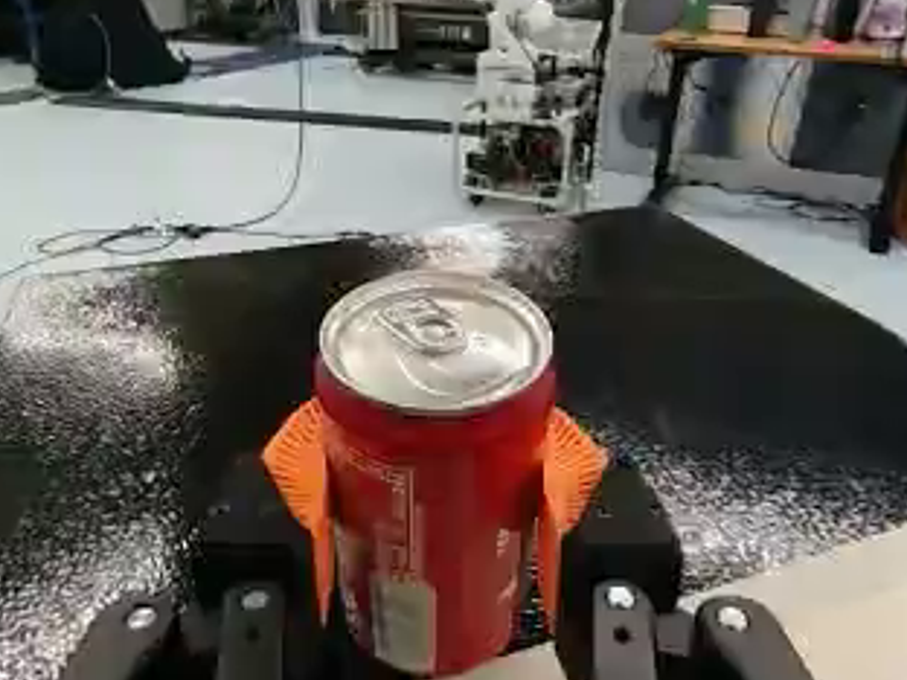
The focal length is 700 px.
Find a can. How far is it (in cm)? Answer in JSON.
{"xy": [431, 379], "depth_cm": 15.6}
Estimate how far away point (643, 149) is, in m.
3.451
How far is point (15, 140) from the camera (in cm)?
386.5
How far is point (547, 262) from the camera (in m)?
0.496
